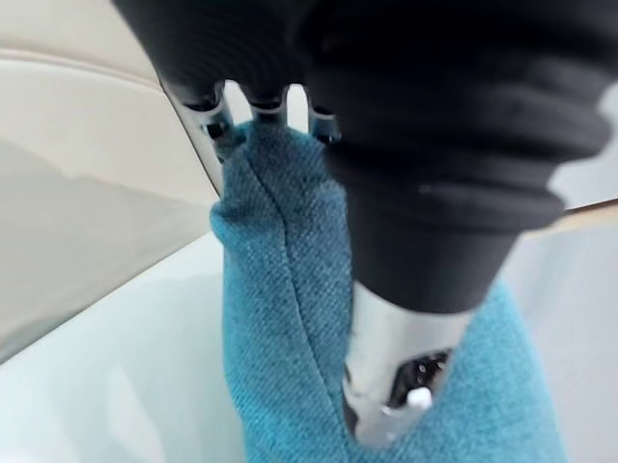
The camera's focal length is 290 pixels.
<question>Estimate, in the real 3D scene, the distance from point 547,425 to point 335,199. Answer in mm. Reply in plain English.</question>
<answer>~103 millimetres</answer>
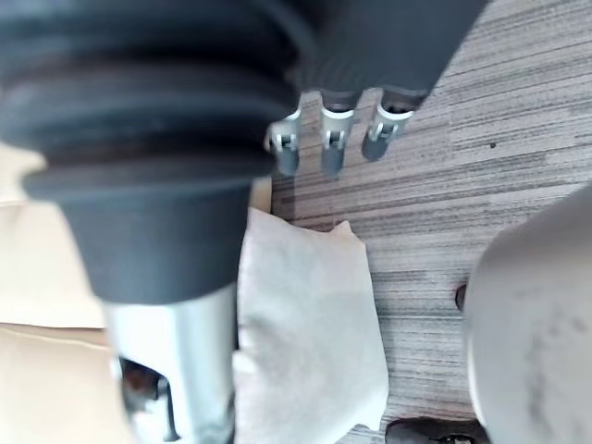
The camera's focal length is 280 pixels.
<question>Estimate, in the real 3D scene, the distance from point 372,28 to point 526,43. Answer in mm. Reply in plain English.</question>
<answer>~638 millimetres</answer>
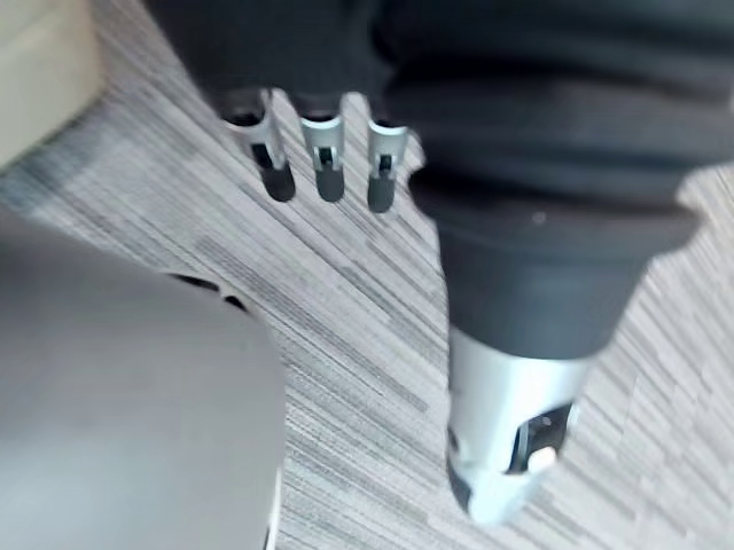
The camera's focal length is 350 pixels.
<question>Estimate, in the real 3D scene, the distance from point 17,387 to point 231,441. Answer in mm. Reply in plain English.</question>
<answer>~48 millimetres</answer>
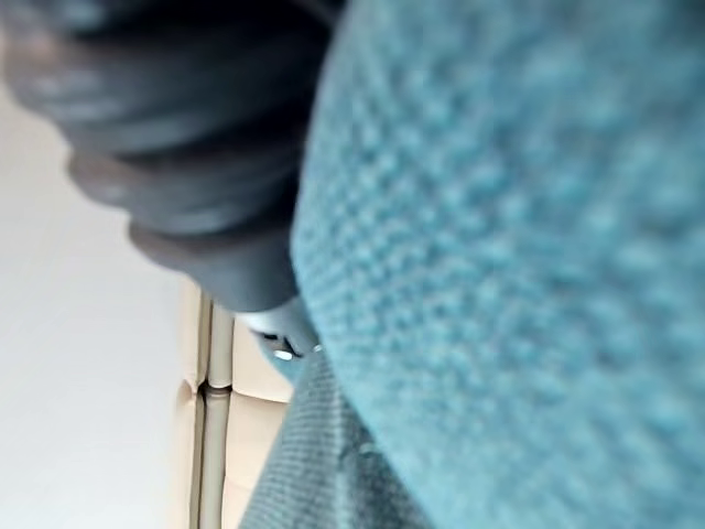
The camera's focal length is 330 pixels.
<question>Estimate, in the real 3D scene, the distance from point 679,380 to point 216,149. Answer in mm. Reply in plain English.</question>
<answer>~58 millimetres</answer>
